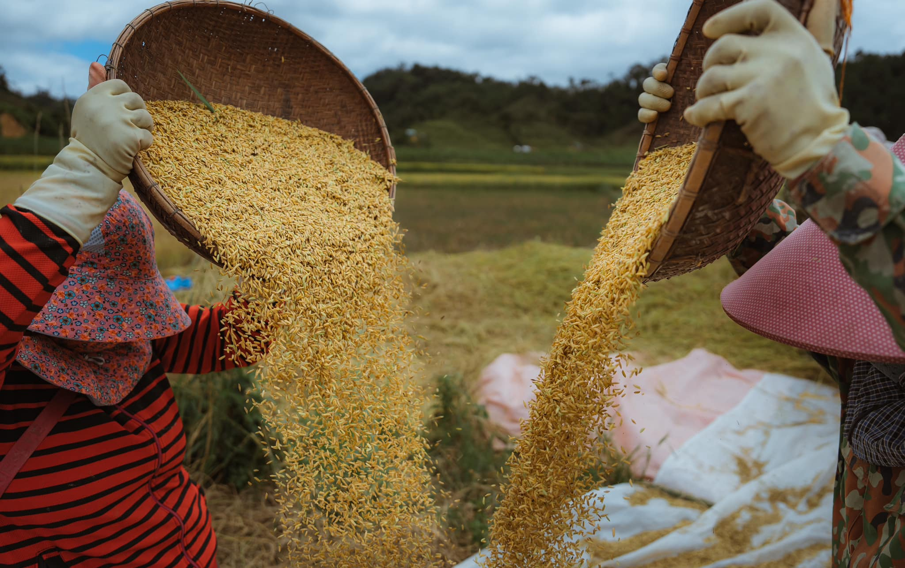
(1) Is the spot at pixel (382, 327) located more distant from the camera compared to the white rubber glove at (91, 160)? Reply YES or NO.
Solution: YES
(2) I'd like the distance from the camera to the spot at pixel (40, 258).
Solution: 98.0 cm
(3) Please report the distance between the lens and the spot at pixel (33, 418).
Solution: 115.3 cm
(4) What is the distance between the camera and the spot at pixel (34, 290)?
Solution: 98.1 cm
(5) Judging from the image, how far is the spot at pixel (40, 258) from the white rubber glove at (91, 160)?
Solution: 15.8 cm
